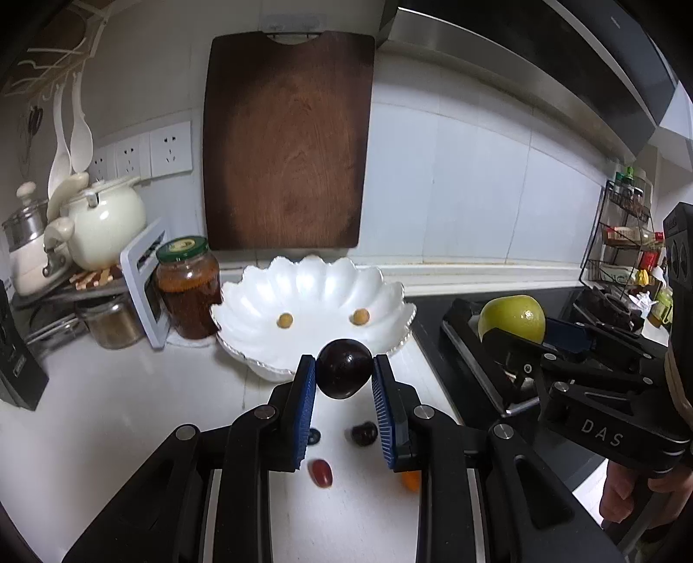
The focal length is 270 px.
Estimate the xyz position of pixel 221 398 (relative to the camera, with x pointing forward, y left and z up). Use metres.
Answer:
(0.290, 0.152, -0.130)

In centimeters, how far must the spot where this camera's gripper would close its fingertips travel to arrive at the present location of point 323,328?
28.2

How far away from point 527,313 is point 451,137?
1.402 ft

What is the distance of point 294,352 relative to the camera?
362 millimetres

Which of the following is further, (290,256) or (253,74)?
(290,256)

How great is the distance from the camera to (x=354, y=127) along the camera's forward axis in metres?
0.362

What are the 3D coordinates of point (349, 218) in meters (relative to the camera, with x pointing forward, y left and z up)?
(0.440, -0.010, 0.129)

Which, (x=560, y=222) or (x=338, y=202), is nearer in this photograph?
(x=338, y=202)

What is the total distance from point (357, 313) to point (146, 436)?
0.351 m

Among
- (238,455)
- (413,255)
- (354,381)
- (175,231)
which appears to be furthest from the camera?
(413,255)

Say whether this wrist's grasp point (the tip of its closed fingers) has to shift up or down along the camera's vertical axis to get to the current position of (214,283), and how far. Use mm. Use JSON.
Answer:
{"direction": "up", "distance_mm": 50}

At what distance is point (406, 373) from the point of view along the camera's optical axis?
34.8cm

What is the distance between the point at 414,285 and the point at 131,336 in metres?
0.553

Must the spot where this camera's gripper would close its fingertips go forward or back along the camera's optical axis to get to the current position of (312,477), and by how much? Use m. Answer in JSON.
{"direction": "forward", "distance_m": 0.087}

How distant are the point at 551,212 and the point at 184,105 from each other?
2.862 ft

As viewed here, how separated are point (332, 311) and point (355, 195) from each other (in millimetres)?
200

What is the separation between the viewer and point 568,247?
24.10 inches

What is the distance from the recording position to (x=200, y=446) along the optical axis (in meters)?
0.059

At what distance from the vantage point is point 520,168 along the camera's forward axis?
461mm

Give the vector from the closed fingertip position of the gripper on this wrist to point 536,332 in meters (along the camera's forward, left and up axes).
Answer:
(0.004, -0.122, 0.011)

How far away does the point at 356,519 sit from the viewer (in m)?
0.181

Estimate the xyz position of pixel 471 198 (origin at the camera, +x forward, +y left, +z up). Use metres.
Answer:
(0.489, -0.271, 0.200)

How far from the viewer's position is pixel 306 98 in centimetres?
32.5

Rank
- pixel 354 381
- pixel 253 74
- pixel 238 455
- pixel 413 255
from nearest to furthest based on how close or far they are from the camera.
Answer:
1. pixel 238 455
2. pixel 354 381
3. pixel 253 74
4. pixel 413 255

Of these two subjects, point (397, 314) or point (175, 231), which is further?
point (175, 231)

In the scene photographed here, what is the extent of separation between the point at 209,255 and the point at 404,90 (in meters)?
0.428

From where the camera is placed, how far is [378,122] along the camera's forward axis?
38.6 cm
